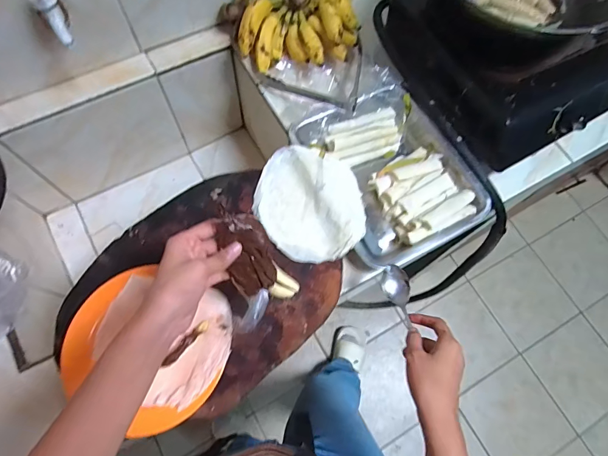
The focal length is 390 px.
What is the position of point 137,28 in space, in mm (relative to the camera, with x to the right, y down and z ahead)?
(-301, -360, 697)

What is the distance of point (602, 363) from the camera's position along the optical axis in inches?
51.16

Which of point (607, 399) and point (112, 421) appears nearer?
point (112, 421)

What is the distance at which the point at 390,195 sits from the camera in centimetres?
63.6

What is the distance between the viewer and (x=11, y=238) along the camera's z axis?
2.381 ft

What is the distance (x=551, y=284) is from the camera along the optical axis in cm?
138.5

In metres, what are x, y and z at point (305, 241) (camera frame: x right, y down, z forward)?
(0.002, 0.020, 0.601)

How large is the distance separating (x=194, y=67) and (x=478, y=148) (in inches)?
21.98

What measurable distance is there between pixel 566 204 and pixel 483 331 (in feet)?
1.925

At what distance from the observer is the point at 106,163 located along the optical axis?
0.861 meters

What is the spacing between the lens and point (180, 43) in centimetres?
75.7

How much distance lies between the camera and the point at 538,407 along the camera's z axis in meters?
1.263

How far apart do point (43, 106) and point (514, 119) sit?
0.808 metres

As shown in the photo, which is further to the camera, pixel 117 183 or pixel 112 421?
pixel 117 183

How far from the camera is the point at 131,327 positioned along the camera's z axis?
1.104ft

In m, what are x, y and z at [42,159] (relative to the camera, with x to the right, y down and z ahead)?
(-0.524, -0.137, 0.773)

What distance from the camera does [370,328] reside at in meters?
1.328

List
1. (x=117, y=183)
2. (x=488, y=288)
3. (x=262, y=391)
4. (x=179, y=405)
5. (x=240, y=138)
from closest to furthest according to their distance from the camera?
(x=179, y=405) → (x=117, y=183) → (x=240, y=138) → (x=262, y=391) → (x=488, y=288)

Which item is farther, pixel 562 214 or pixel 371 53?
pixel 562 214

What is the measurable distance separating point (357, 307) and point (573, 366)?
0.755 meters

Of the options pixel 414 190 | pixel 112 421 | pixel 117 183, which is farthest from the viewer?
pixel 117 183

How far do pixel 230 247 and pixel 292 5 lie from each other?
53.0 cm

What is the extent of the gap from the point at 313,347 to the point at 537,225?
3.166ft
